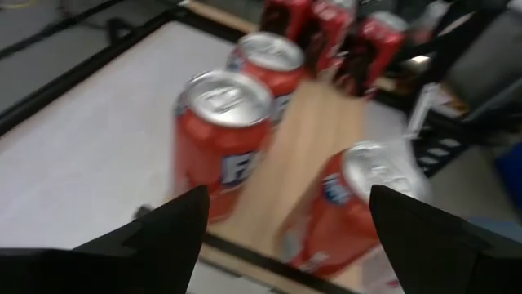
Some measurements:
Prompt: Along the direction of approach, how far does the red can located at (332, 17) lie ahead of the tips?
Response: 30.6 centimetres

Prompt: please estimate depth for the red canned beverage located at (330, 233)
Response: 16.9 centimetres

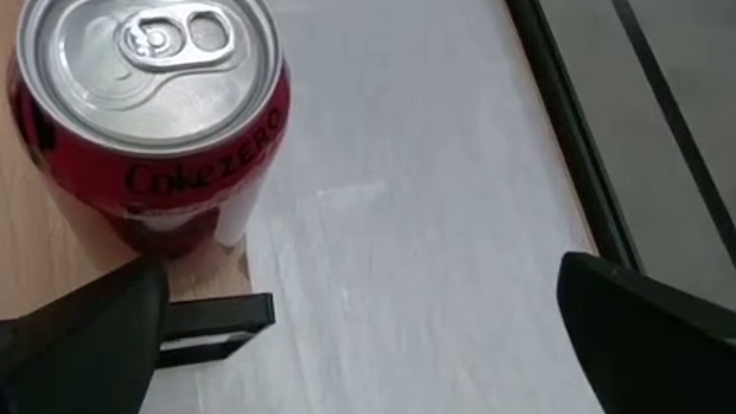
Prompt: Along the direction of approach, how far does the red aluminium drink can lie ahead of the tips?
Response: 1.9 centimetres

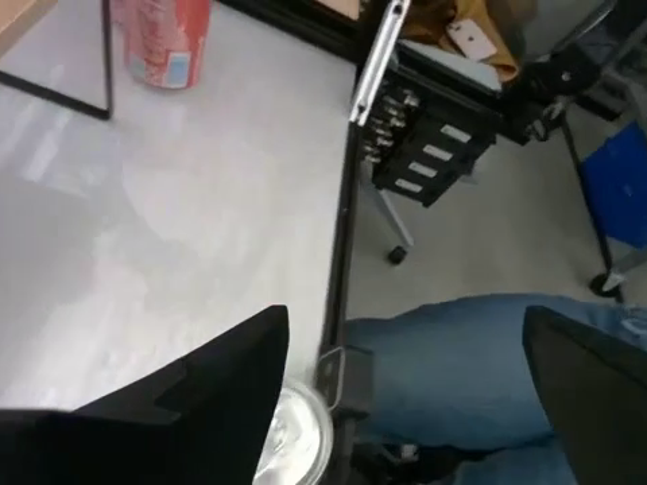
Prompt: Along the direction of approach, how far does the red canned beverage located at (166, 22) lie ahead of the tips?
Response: 29.3 centimetres

